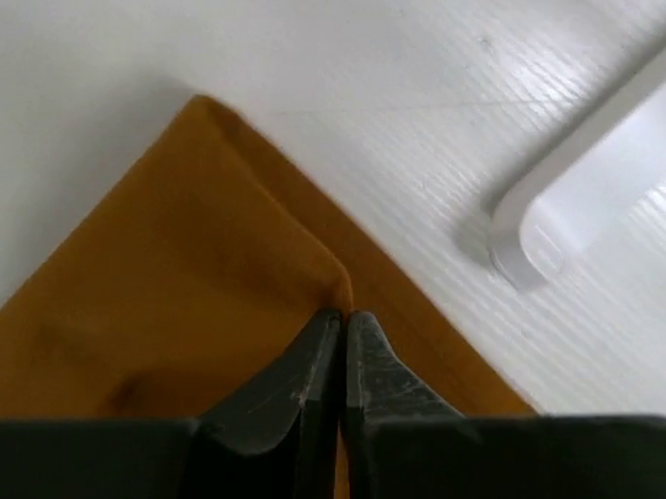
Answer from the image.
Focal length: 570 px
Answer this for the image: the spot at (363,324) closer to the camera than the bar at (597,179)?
Yes.

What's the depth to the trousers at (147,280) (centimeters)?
Somewhere near 20.3 centimeters.

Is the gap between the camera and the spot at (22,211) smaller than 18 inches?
Yes.

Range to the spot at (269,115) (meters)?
Depth: 0.203 meters.

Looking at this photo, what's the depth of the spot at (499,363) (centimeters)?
23.0 centimeters.

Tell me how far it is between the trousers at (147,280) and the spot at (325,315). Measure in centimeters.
About 9.2 centimeters.

